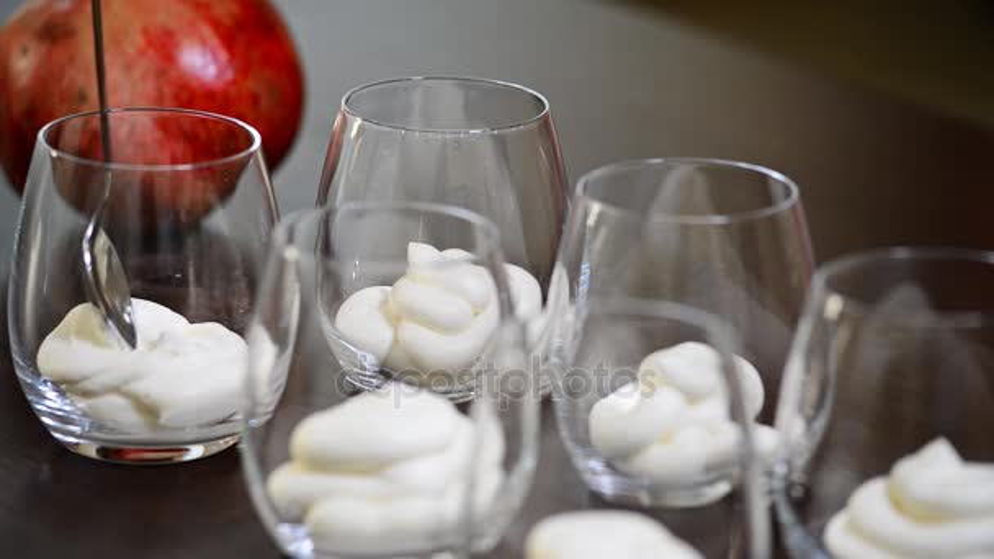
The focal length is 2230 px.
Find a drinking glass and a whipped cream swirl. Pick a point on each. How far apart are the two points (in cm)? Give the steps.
Drinking glass: at (169, 268), depth ≈ 68.8 cm
Whipped cream swirl: at (146, 371), depth ≈ 66.8 cm
Gap across the image ≈ 3.1 cm
Depth gap = 68.8 − 66.8 = 2.0 cm
Straight-line distance = √(gap across the image² + depth gap²) = √(3.1² + 2.0²) = 3.7 cm
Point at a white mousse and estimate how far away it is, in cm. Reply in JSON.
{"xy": [386, 471], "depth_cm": 58.5}
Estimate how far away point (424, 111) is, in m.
0.758
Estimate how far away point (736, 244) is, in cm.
64.6
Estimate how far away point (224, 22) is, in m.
0.887
